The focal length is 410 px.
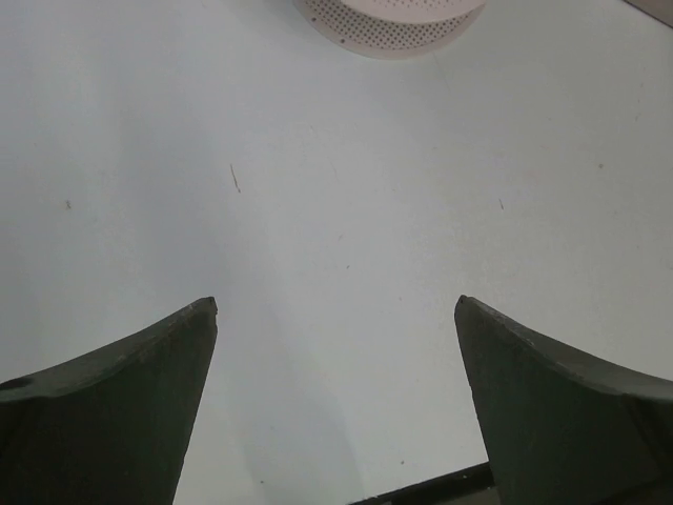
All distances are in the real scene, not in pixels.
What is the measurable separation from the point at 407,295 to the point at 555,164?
18.4 cm

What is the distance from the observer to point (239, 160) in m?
0.348

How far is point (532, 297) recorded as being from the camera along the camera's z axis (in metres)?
0.384

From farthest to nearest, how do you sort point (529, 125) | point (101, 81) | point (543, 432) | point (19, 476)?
point (529, 125) > point (101, 81) > point (543, 432) > point (19, 476)

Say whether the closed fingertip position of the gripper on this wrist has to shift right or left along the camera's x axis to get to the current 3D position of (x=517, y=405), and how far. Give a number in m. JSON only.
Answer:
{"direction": "right", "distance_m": 0.044}

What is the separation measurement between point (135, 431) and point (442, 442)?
1.163 ft

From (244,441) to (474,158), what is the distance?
32.7 cm

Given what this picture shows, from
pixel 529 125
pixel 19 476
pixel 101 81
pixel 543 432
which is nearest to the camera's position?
pixel 19 476

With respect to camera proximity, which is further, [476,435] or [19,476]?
[476,435]

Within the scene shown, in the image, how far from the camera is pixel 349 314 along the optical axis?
36.7 cm

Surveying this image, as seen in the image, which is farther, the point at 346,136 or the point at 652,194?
the point at 652,194

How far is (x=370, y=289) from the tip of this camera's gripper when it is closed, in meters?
0.220

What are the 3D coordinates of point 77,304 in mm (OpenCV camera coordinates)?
(-221, 41, 342)

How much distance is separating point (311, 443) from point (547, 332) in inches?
9.60

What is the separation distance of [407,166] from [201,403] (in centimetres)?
27.6

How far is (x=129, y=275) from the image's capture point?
345mm

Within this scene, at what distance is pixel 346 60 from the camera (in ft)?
1.159

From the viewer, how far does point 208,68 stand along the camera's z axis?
0.341 meters

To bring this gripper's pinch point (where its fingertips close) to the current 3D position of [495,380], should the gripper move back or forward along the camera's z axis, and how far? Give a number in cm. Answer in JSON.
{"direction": "back", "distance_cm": 3.8}

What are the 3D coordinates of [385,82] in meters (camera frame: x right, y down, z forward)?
(0.040, -0.151, 0.358)

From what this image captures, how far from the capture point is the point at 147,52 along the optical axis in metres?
0.336

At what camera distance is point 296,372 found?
36.5cm

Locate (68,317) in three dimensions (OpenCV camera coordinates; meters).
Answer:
(-0.228, 0.052, 0.342)

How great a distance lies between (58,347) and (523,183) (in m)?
0.432

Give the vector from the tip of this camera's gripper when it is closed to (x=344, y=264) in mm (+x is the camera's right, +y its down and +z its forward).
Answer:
(6, -10, 214)

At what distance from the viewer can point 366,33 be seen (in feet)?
1.073

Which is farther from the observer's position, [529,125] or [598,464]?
[529,125]
